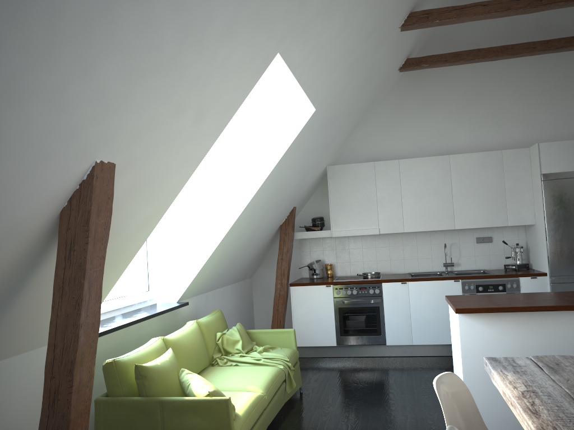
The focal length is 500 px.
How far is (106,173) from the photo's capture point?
219 centimetres

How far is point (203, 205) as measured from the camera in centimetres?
454

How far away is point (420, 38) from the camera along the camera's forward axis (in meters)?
6.12

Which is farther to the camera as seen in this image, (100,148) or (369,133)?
(369,133)

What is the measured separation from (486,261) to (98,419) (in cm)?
503

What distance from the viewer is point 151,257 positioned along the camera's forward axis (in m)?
4.56

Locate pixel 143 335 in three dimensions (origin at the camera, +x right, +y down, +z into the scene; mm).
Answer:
(-1140, 953, 3940)

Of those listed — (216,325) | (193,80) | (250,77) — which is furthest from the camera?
(216,325)

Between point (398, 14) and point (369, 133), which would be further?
point (369, 133)

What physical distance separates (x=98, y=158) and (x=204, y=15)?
2.47ft

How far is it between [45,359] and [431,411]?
293cm

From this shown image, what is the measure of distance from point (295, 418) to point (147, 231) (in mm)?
2103

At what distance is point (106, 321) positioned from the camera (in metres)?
3.67

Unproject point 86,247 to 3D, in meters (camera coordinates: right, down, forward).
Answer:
(-0.85, 0.14, 2.11)

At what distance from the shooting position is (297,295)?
6.08 meters

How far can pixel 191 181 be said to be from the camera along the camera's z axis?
4571 mm

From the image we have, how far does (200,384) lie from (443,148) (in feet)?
15.6

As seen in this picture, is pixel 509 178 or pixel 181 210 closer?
pixel 181 210

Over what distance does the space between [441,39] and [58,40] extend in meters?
5.97

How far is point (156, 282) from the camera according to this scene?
182 inches

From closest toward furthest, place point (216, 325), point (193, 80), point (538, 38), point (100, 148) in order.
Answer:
point (100, 148) < point (193, 80) < point (216, 325) < point (538, 38)

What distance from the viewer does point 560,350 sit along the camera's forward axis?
133 inches

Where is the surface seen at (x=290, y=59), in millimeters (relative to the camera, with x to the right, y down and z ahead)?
(23, -992, 3170)
